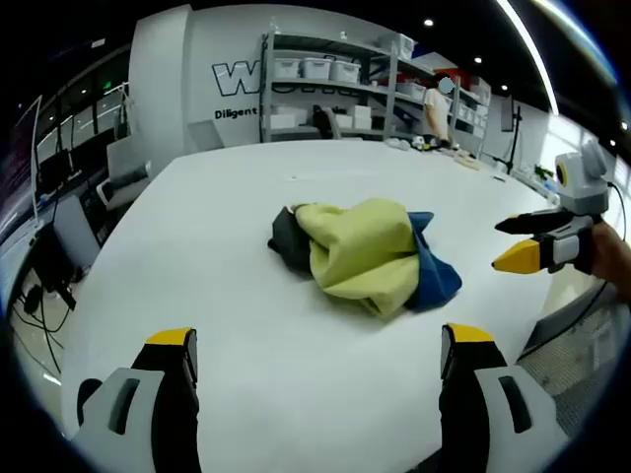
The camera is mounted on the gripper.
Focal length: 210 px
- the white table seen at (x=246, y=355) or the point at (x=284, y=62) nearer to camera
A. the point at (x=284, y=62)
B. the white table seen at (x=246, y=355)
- B
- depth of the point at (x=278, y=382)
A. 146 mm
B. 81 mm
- A
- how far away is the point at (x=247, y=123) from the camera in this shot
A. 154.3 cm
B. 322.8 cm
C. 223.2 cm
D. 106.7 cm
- C
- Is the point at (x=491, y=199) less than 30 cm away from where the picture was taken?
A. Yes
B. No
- B
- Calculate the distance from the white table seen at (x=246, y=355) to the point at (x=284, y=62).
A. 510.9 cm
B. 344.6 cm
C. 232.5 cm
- C
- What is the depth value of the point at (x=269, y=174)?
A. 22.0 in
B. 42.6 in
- A
